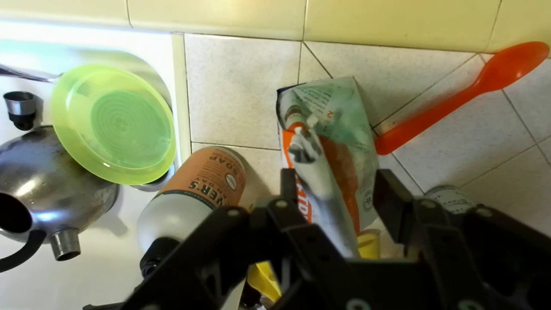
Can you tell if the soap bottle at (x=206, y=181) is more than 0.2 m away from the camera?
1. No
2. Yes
2.
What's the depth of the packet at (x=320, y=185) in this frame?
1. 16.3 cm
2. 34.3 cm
1.
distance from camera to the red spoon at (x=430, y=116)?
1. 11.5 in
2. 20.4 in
1.
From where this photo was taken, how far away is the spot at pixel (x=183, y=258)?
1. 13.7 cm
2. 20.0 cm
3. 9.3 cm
3.
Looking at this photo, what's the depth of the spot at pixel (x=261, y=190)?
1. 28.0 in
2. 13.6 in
2.
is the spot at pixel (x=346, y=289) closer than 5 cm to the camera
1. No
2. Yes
1.
